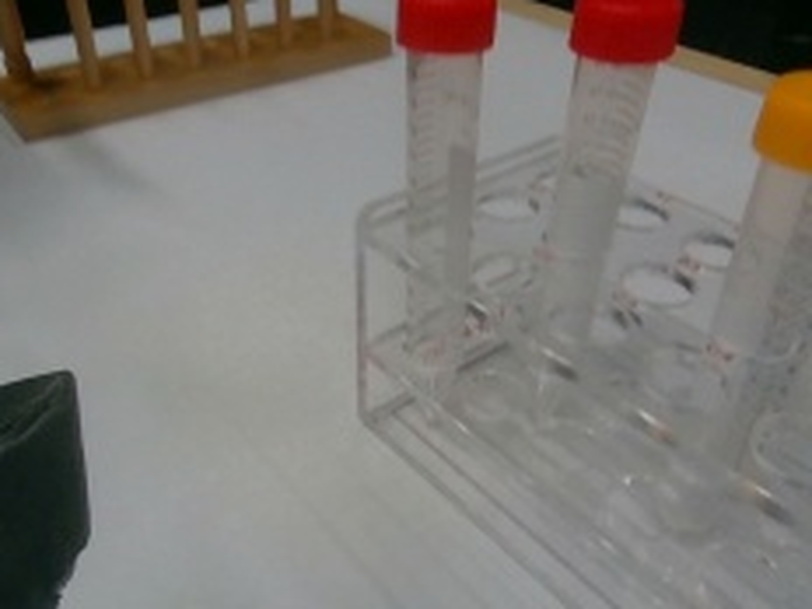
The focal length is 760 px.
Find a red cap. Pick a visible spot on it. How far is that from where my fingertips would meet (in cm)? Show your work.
Where the fingertips would meet: at (436, 400), depth ≈ 11.2 cm
Red cap: at (628, 12), depth ≈ 14.5 cm
Forward = object depth - fingertip depth = 14.5 - 11.2 = 3.3 cm
Right of the fingertips ≈ 3.9 cm
Down from the fingertips ≈ -7.2 cm
Distance = √(forward² + right² + down²) = √(3.3² + 3.9² + (-7.2)²) = 8.8 cm
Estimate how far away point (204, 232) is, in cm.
32.7
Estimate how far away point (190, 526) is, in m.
0.205
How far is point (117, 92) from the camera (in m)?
0.416
